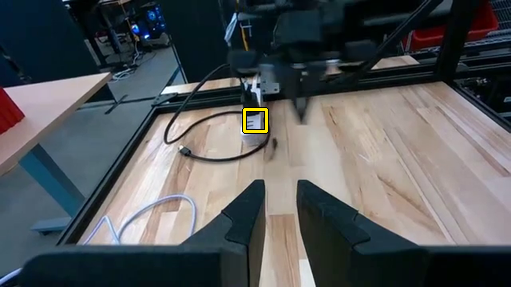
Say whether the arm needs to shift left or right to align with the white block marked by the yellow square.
left
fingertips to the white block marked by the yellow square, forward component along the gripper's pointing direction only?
41.2 centimeters
